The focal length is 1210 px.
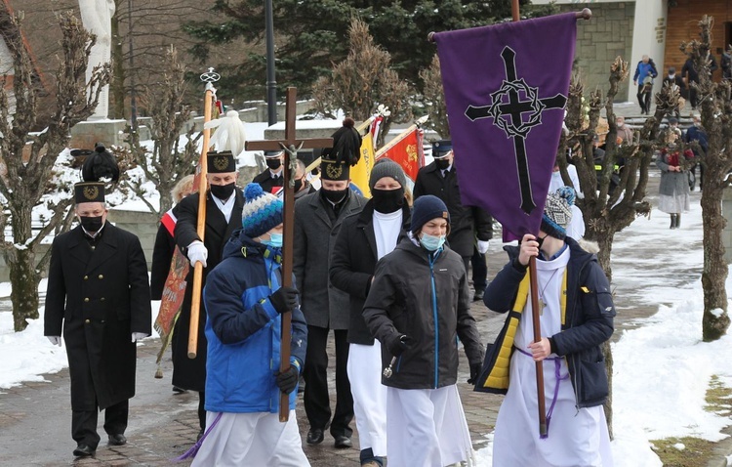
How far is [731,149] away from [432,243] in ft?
19.8

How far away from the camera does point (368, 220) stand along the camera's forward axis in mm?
7758

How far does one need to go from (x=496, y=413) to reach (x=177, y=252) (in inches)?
102

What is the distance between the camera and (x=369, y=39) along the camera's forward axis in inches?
840

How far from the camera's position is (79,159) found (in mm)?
21125

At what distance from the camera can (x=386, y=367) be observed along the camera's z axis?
21.6ft

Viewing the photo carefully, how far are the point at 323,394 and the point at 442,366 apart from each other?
1.77m

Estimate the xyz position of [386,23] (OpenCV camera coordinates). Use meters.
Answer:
(0.45, -4.70, 27.20)

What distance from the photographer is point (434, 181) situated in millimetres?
12719

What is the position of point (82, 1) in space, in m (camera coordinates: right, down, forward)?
(-5.87, -4.80, 25.05)

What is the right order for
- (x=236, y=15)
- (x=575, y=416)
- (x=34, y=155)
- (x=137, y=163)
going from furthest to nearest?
(x=236, y=15), (x=137, y=163), (x=34, y=155), (x=575, y=416)

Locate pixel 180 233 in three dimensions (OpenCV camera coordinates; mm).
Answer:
(-1245, 3, 8109)

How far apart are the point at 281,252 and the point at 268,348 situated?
495 millimetres

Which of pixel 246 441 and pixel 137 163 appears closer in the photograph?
pixel 246 441

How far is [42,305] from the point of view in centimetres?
1551

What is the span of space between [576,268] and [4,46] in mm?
31283

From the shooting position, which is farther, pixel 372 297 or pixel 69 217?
pixel 69 217

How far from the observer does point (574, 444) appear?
19.5 ft

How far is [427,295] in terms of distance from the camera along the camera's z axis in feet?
21.5

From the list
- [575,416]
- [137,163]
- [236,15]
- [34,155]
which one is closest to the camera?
[575,416]

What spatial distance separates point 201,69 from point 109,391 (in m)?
30.6

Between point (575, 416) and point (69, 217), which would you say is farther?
point (69, 217)

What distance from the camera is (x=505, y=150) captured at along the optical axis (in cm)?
596
